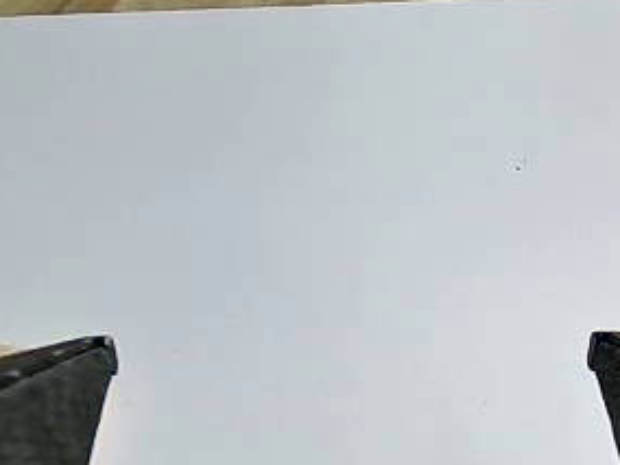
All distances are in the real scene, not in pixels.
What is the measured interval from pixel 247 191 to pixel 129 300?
0.07m

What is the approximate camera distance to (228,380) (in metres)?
0.19

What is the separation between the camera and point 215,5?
1.548ft

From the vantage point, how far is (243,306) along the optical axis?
0.716ft

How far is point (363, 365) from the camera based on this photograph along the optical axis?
0.19m

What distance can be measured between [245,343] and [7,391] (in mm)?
133

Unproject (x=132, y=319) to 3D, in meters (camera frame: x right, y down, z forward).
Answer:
(-0.058, 0.029, 0.219)

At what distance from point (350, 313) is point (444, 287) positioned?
0.107 ft

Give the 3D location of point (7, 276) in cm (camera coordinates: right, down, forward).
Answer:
(-10.7, 1.6, 24.2)

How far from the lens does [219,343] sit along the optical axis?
205 millimetres

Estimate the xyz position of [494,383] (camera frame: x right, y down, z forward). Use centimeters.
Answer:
(5.3, 4.3, 18.3)

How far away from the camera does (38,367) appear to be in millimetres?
81

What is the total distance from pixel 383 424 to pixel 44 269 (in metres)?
0.14

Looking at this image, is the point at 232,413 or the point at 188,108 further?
the point at 188,108

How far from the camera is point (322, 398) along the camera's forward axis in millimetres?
184

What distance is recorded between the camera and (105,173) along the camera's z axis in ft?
0.95

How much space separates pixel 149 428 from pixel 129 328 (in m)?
0.04

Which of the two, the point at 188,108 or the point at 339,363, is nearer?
the point at 339,363

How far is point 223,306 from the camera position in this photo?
0.22m

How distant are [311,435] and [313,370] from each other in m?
0.02

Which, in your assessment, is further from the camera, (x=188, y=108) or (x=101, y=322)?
(x=188, y=108)
